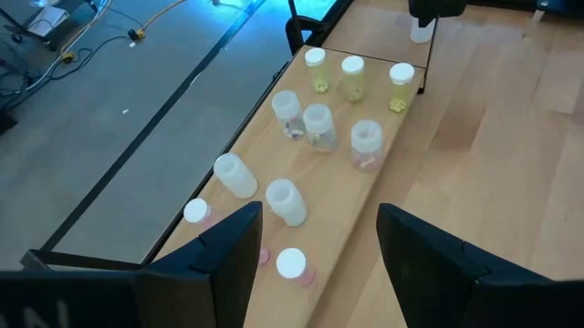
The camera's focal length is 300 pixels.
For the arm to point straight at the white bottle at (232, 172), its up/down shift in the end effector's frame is 0.062 m down.
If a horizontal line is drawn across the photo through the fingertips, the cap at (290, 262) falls below it.
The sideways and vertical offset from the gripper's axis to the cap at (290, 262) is 0.014 m to the left and 0.113 m down.
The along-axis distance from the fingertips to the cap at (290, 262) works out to 0.120 m.
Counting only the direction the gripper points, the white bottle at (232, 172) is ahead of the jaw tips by 0.208 m.
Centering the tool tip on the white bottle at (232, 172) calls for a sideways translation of 0.080 m to the left.
